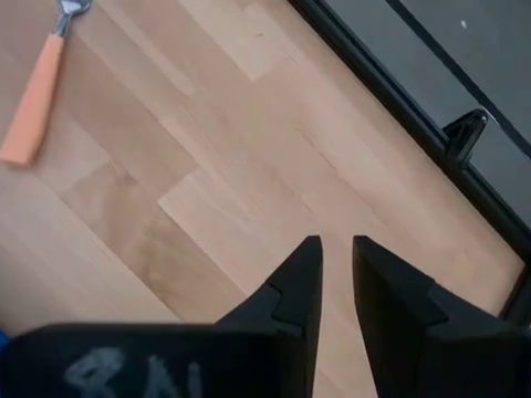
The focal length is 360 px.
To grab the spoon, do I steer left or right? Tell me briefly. Hmm, left.
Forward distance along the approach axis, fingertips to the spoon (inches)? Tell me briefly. Still 5.9 in.
